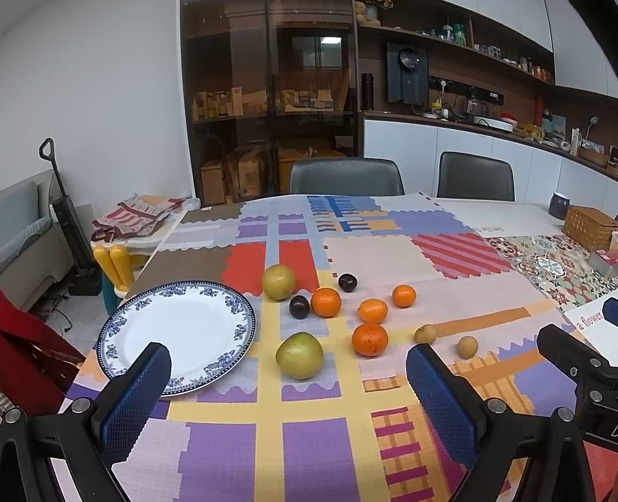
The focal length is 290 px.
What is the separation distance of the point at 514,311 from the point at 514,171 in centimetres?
147.1

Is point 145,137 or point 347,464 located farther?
point 145,137

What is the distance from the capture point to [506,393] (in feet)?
0.78

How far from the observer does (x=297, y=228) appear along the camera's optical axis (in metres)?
0.63

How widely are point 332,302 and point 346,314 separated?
0.107ft

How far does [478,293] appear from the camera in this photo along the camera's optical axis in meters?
0.41

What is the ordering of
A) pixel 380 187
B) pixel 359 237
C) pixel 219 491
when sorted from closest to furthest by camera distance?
pixel 219 491 → pixel 359 237 → pixel 380 187

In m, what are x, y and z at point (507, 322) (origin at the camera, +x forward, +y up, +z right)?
(0.341, -0.100, 0.297)

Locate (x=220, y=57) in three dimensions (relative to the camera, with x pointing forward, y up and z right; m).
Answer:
(1.129, 0.964, -0.415)

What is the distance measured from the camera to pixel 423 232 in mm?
611

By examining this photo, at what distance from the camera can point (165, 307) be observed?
37.1 centimetres

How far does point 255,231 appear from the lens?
0.61 meters

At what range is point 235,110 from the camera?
125.8cm

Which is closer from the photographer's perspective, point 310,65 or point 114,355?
point 114,355

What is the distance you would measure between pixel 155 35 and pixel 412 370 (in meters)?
1.92

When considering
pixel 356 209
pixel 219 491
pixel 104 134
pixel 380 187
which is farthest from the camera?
pixel 104 134

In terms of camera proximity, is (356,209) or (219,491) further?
(356,209)

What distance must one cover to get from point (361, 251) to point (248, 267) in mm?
209

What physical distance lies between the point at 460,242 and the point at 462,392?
1.887 feet

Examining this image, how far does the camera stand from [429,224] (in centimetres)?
65.6

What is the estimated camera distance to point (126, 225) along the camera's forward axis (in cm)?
124.4

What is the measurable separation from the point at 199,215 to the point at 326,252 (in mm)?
395

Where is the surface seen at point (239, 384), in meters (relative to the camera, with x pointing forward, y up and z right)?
(0.271, -0.140, -0.072)
